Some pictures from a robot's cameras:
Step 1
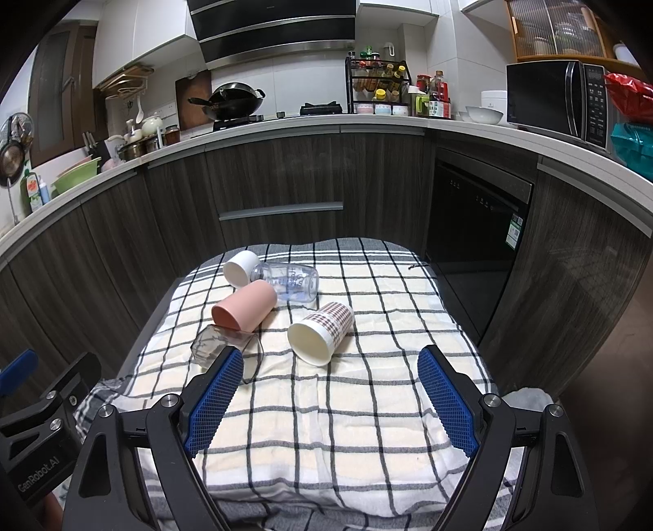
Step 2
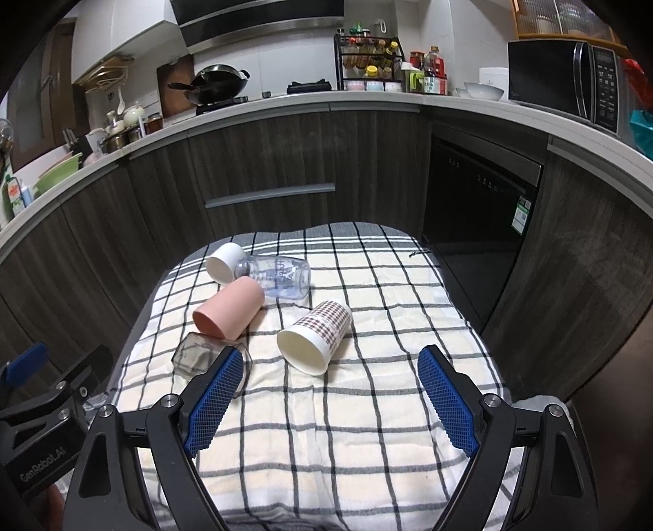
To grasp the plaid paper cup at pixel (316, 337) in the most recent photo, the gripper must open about 2.4 inches.
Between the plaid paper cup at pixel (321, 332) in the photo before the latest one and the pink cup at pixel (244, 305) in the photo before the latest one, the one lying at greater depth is the pink cup.
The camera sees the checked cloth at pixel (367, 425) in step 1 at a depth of 10.7 inches.
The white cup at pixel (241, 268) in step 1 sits 19.2 inches from the camera.
